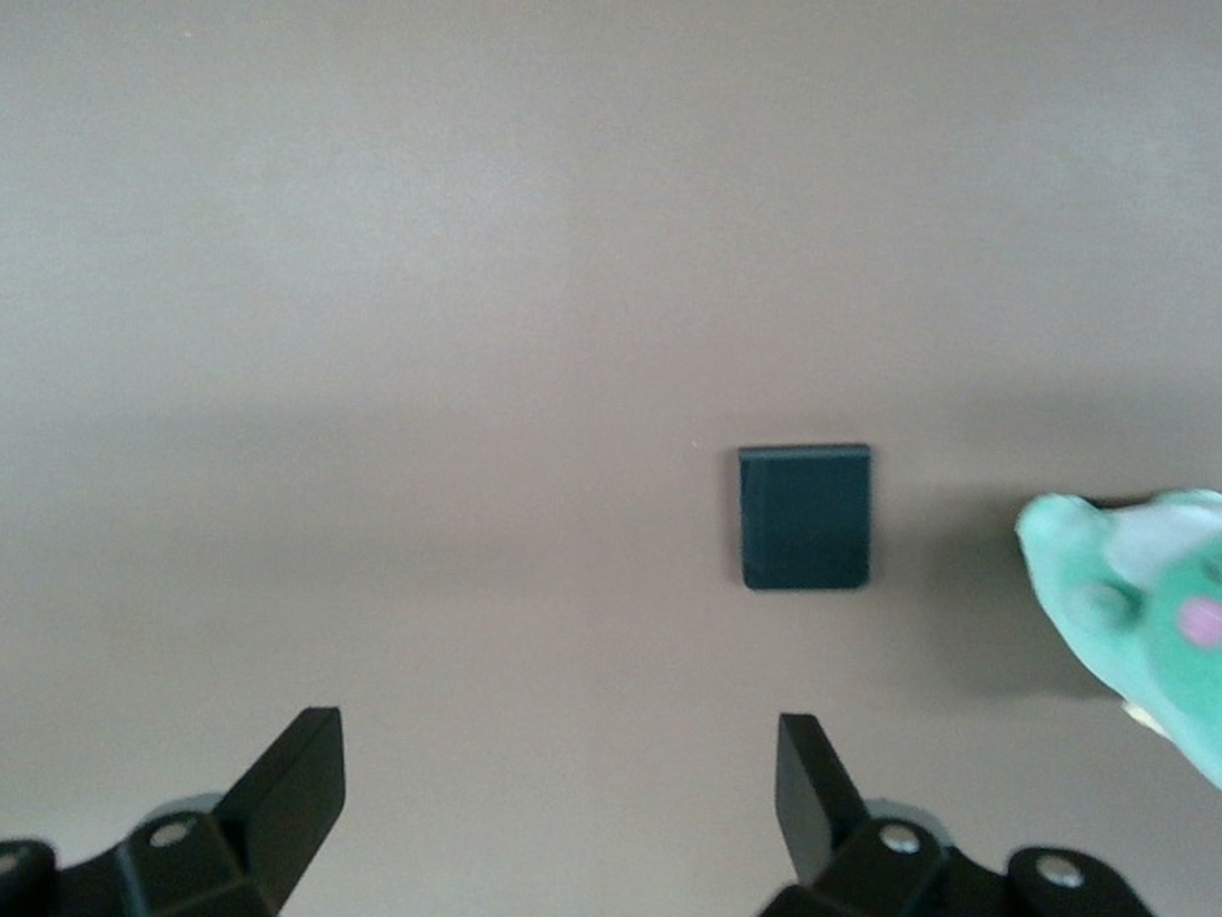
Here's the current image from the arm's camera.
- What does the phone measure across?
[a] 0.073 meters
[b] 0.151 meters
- [a] 0.073 meters
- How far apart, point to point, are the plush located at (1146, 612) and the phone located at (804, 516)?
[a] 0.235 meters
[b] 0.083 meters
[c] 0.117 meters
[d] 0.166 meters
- [d] 0.166 meters
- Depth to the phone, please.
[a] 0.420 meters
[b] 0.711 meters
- [a] 0.420 meters
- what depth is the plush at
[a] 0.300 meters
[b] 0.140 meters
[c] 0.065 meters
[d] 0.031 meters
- [a] 0.300 meters
